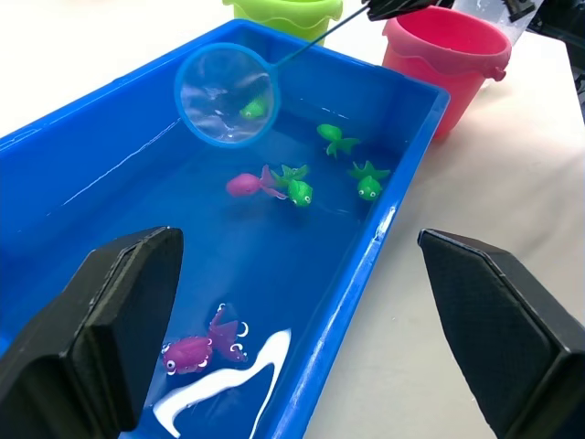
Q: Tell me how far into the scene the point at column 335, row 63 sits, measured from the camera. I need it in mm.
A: 271
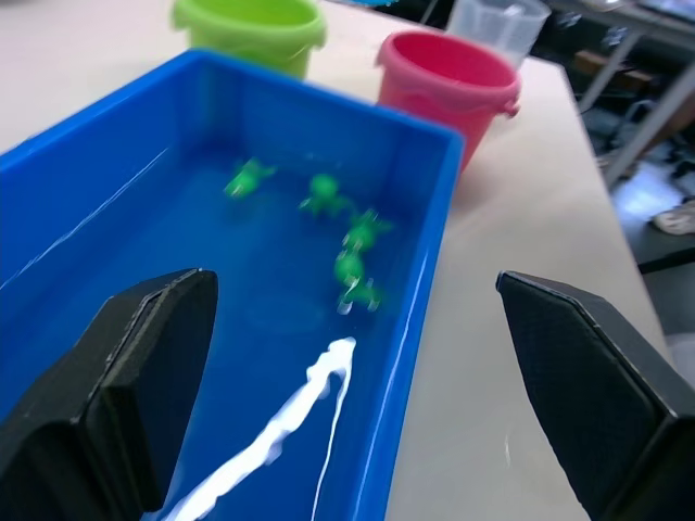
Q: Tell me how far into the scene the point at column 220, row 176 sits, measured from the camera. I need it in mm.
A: 288
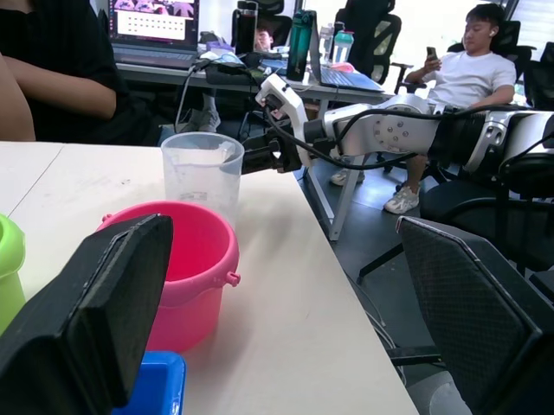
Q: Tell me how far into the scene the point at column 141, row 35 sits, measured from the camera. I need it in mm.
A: 1291
